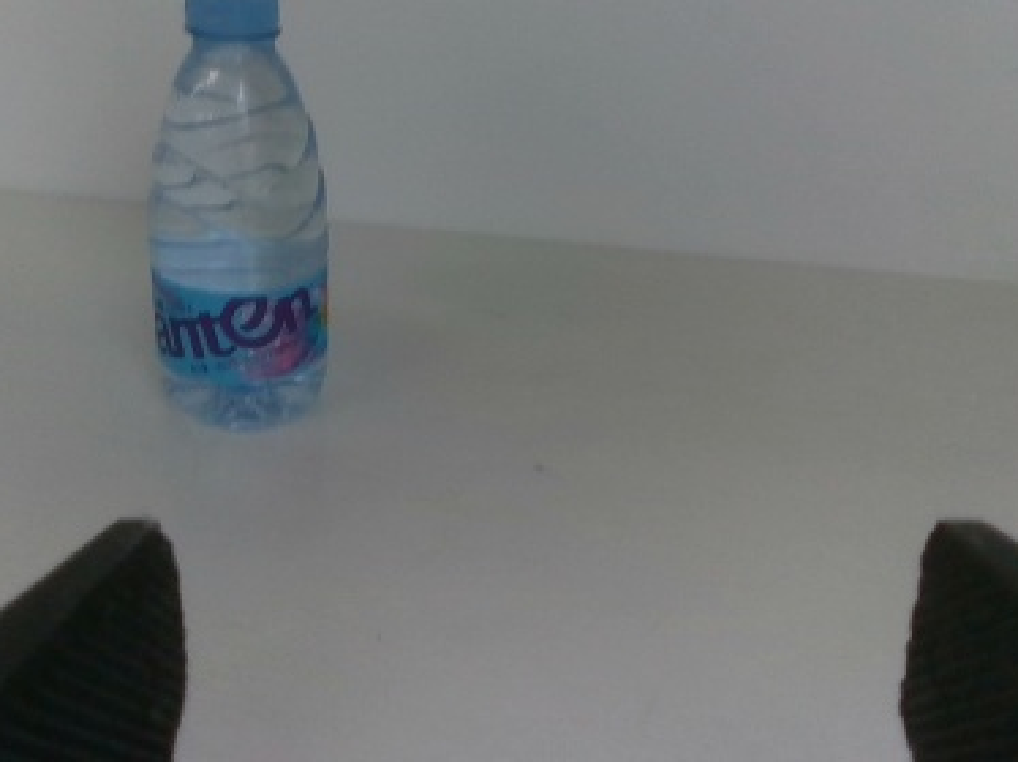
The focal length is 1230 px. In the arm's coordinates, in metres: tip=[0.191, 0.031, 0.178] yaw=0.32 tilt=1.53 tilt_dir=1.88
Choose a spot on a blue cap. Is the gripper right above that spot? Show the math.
Blue cap: at (232, 4)
Spot straight below the gripper: below the image
Error right in the image ≈ -0.096 m
Error up in the image ≈ 0.333 m
Image right, in the arm's axes = (cos(yaw), sin(yaw)) = (cos(0.32), sin(0.32)) = (0.949, 0.315)
Image up, in the arm's axes = (-sin(yaw), cos(yaw)) = (-0.315, 0.949)
Move = error right × image right + error up × image up = -0.096 × (0.949, 0.315) + 0.333 × (-0.315, 0.949) = (-0.196, 0.286) m
Target = tip + move = (0.191, 0.031) + (-0.196, 0.286) = (-0.005, 0.317) m
Distance to move = √((-0.196)² + 0.286²) = 0.347 m
Lined up (within 0.02 m)? 0.347 ≥ 0.02, so no
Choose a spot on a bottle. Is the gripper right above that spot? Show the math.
Bottle: at (238, 186)
Spot straight below the gripper: below the image
Error right in the image ≈ -0.093 m
Error up in the image ≈ 0.323 m
Image right, in the arm's axes = (cos(yaw), sin(yaw)) = (cos(0.32), sin(0.32)) = (0.949, 0.315)
Image up, in the arm's axes = (-sin(yaw), cos(yaw)) = (-0.315, 0.949)
Move = error right × image right + error up × image up = -0.093 × (0.949, 0.315) + 0.323 × (-0.315, 0.949) = (-0.190, 0.277) m
Target = tip + move = (0.191, 0.031) + (-0.190, 0.277) = (0.001, 0.308) m
Distance to move = √((-0.190)² + 0.277²) = 0.336 m
Lined up (within 0.02 m)? 0.336 ≥ 0.02, so no
